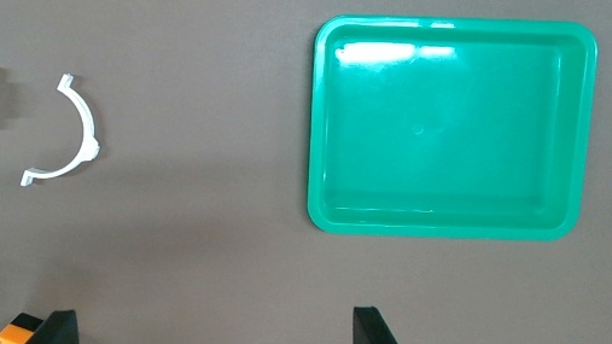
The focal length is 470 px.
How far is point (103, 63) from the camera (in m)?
0.585
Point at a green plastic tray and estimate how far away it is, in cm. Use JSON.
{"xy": [452, 121], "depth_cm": 58.2}
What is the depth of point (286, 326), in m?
0.619
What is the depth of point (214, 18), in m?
0.575
